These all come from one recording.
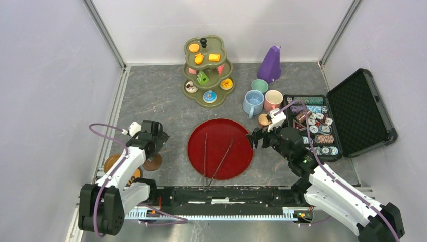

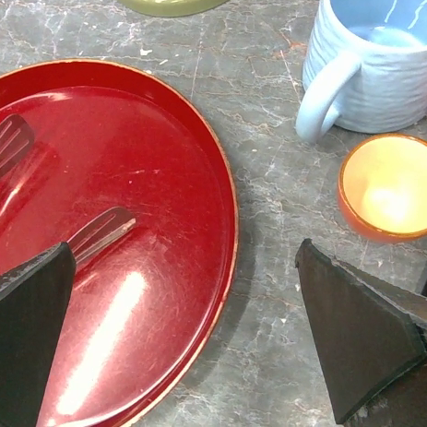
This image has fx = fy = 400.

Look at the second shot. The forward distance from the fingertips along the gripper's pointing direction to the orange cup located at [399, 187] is 0.073 meters.
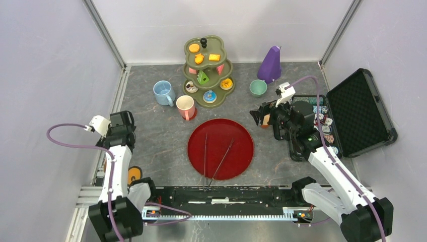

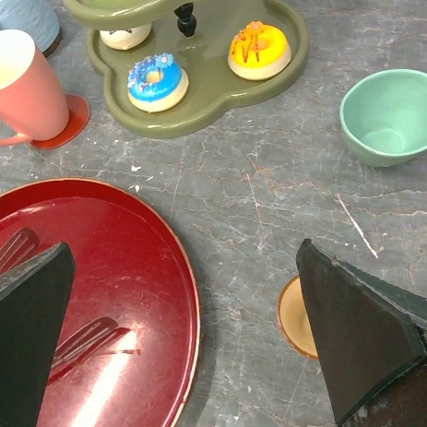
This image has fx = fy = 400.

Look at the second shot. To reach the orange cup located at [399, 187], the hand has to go right.
